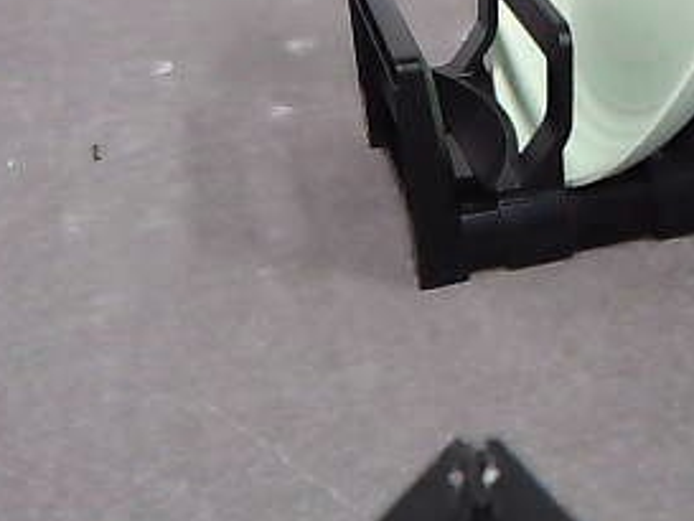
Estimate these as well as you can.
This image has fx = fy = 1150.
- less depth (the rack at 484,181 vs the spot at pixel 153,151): rack at 484,181
